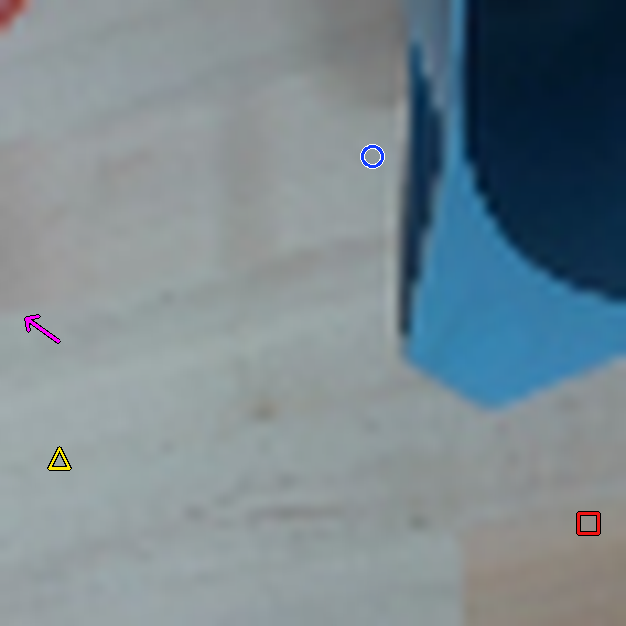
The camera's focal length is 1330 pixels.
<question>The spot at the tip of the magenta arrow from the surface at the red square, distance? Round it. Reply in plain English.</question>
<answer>The spot at the tip of the magenta arrow and the surface at the red square sit about 17 centimeters from each other.</answer>
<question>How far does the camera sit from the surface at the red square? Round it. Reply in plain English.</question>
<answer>The picture puts the surface at the red square at a depth of 40 centimeters.</answer>
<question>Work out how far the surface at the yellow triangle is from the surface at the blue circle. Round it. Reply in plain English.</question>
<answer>Measured point to point, the surface at the yellow triangle and the surface at the blue circle are 11 centimeters apart.</answer>
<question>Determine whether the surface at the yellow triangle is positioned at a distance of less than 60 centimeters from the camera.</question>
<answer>yep</answer>
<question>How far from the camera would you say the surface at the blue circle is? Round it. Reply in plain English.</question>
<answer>By my estimate, the surface at the blue circle is 35 centimeters from the camera.</answer>
